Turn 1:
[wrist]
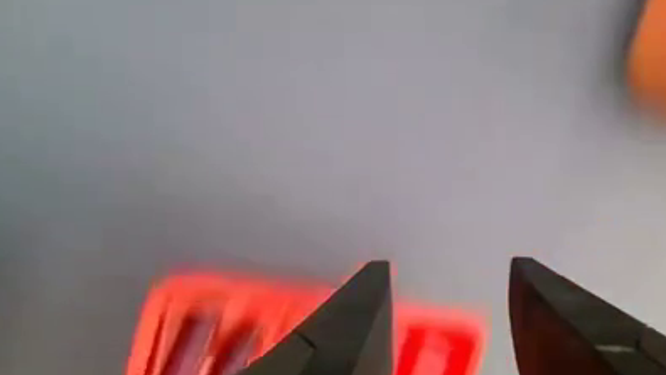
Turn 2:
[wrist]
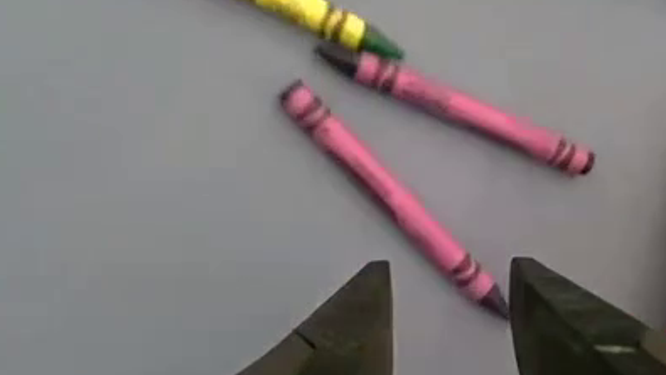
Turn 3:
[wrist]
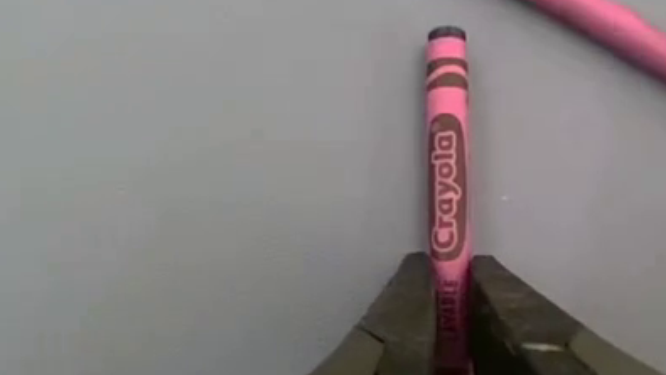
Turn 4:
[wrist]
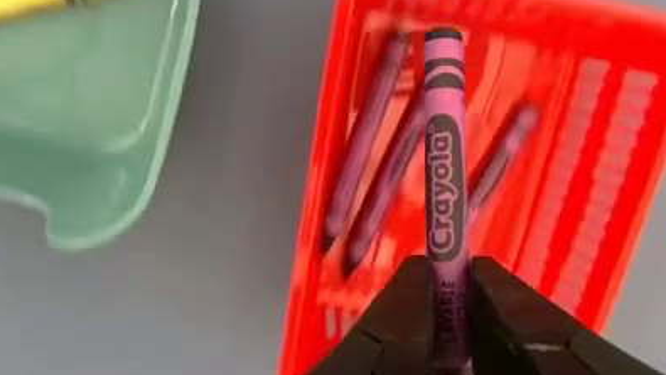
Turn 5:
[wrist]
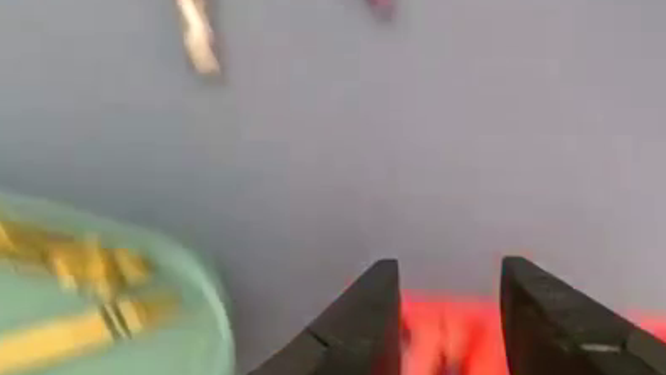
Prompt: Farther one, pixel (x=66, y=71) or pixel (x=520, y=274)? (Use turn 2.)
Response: pixel (x=66, y=71)

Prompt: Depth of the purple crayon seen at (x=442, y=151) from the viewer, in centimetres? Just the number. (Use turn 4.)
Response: 9.8

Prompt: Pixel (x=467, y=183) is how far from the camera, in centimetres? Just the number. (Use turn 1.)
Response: 24.0

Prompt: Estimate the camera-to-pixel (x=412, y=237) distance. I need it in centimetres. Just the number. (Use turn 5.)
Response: 21.1

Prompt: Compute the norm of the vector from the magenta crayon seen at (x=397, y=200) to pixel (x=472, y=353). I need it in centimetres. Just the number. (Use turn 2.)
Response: 5.0

